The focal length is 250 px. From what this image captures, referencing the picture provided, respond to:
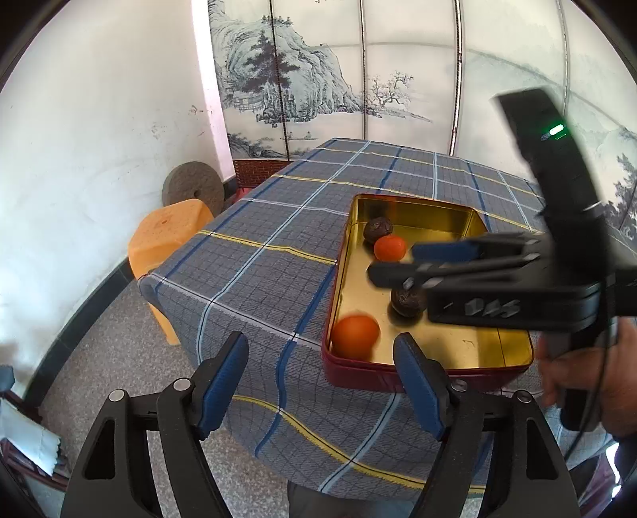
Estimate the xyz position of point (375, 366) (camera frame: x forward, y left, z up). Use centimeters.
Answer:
(15.1, -3.7, -6.4)

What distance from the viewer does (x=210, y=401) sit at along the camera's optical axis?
7.0 centimetres

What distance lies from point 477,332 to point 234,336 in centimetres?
22.8

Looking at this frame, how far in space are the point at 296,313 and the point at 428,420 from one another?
18.7 cm

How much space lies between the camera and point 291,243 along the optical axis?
1.055 ft

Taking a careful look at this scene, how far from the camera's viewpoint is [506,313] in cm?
7.7

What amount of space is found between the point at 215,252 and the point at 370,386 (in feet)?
0.879

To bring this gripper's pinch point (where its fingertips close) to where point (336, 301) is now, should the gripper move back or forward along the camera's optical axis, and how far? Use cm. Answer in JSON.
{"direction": "forward", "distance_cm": 8.1}

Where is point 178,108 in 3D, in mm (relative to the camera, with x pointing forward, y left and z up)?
(1118, 902, 1032)

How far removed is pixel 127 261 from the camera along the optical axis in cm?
115.6

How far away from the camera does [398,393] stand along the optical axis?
174 millimetres

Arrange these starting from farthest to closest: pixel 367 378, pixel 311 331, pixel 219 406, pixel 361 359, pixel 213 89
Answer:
1. pixel 213 89
2. pixel 311 331
3. pixel 361 359
4. pixel 367 378
5. pixel 219 406

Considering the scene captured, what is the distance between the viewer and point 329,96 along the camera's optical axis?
106.8 cm

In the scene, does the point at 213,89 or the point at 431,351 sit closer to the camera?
the point at 431,351

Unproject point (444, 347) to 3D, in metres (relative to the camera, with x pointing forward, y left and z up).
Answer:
(0.201, -0.118, -0.074)

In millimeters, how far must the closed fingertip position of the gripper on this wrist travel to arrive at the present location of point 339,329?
65

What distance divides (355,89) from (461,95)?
55.4 centimetres

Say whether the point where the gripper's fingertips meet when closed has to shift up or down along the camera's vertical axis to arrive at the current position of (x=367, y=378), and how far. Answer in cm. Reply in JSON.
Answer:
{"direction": "down", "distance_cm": 4.3}

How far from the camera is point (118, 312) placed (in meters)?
1.024

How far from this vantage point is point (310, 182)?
0.467 m

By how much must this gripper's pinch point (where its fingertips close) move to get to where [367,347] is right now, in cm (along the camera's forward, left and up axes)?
(5.5, -3.9, -2.7)

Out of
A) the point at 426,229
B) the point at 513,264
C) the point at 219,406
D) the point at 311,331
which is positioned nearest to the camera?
the point at 219,406

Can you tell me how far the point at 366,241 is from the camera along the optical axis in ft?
1.042

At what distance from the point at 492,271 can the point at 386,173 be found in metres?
0.441

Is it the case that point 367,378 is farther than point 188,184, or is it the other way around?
point 188,184

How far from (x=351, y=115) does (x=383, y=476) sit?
1.381m
